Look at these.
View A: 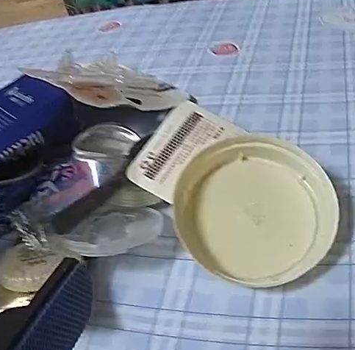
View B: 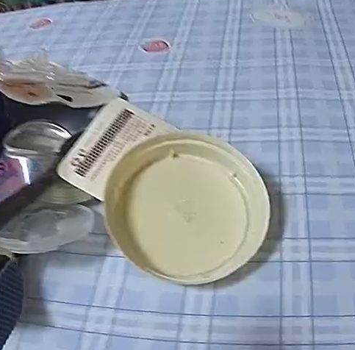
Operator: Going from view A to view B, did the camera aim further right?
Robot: yes
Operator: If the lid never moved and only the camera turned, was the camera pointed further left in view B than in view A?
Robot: no
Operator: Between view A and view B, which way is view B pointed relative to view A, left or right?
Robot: right
